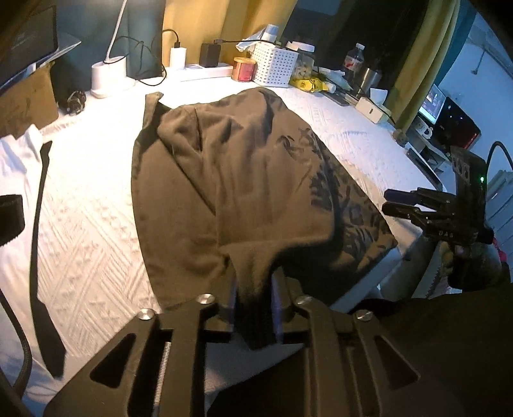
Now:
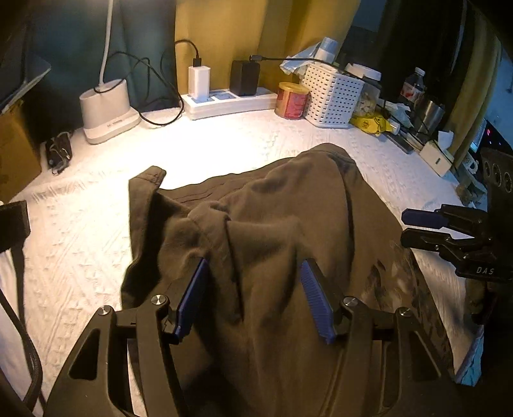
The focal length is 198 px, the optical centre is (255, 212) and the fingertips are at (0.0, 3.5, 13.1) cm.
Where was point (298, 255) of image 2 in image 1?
[232, 124]
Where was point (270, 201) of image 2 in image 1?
[219, 110]
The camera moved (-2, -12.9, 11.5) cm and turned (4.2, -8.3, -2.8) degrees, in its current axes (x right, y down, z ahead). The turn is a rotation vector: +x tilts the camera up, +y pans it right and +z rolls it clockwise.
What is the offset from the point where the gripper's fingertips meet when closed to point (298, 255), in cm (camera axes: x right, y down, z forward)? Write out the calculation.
Same point in image 1: (232, 124)
Lens distortion: too large to triangulate
Depth by eye ~ 13.5 cm
Right of the camera = (x - centre x) * depth / focal length = (298 - 255) * 13.5 / 198 = 2.9 cm
Down from the camera = (y - centre y) * depth / focal length = (255 - 212) * 13.5 / 198 = 2.9 cm
From the fingertips = (right, down, depth) - fingertips = (2.9, 2.9, 13.5) - (0.0, 3.5, 13.1) = (2.9, -0.6, 0.4) cm
Would closing now pinch that exact spot? maybe
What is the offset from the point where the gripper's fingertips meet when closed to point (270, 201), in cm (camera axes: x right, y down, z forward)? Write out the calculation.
Same point in image 1: (219, 110)
Lens distortion: too large to triangulate
Depth by eye ~ 17.1 cm
Right of the camera = (x - centre x) * depth / focal length = (270 - 255) * 17.1 / 198 = 1.3 cm
Down from the camera = (y - centre y) * depth / focal length = (201 - 212) * 17.1 / 198 = -1.0 cm
From the fingertips = (right, down, depth) - fingertips = (1.3, -1.0, 17.1) - (0.0, 3.5, 13.1) = (1.3, -4.5, 4.0) cm
Would closing now pinch that exact spot? no
